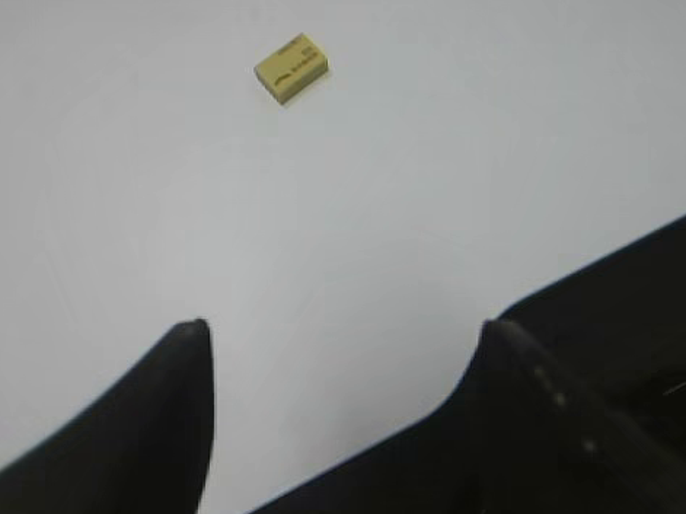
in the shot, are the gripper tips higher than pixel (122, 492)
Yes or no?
yes
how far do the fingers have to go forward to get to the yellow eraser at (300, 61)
~0.256m
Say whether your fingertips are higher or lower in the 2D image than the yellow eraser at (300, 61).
lower
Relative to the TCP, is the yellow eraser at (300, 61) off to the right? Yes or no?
no
